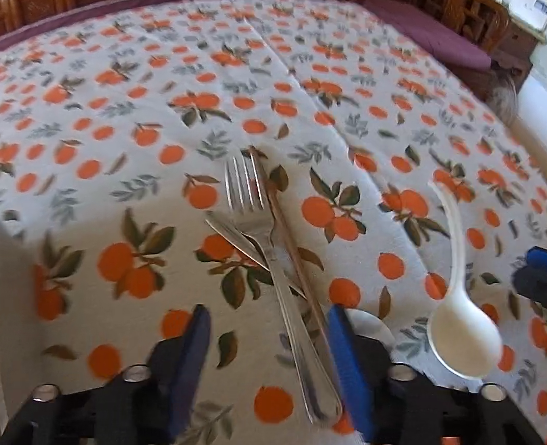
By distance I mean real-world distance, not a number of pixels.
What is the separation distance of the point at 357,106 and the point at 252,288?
228mm

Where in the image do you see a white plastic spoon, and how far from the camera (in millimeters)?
[461,331], 176 millimeters

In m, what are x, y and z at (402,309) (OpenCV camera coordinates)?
(0.084, 0.056, 0.190)

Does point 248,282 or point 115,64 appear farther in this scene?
point 115,64

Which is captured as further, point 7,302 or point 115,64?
point 115,64

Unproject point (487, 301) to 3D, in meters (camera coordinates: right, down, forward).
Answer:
(0.164, 0.059, 0.199)

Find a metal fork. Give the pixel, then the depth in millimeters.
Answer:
(271, 264), 198 millimeters

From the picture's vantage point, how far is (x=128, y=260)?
0.612ft

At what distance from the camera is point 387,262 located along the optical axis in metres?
0.209

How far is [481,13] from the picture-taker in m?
0.869

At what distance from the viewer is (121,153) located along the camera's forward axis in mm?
238

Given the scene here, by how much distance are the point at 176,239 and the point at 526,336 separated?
27.8 centimetres

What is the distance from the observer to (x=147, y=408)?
6.5 cm

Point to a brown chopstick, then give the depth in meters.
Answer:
[297, 258], 0.201 meters

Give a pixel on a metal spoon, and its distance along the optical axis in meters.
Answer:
[232,238], 0.205 meters

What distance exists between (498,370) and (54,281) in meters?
0.311

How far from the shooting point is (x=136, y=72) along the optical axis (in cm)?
31.2

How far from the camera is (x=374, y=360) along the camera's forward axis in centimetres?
8.3

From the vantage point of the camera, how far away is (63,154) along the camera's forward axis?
0.231m

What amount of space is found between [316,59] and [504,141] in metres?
0.275

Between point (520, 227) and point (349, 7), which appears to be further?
point (349, 7)
